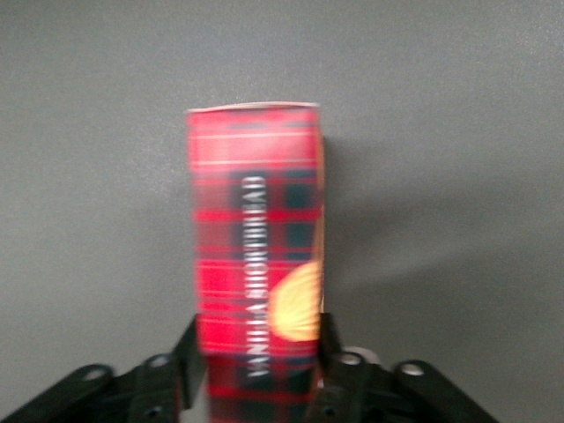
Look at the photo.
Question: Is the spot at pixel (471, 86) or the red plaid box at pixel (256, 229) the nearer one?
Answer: The red plaid box at pixel (256, 229)

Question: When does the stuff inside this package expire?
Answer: Can't tell from the photo.

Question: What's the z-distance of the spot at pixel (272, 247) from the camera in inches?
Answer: 4.5 in

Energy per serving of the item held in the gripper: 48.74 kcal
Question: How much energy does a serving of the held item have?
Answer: 48.74 kcal

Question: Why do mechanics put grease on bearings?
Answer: Grease reduces friction and wear between the moving parts.

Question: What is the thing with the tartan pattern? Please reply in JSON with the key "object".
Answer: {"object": "box of vanilla shortbread"}

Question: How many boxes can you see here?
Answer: Just one.

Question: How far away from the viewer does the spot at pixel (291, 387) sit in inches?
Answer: 4.8 in

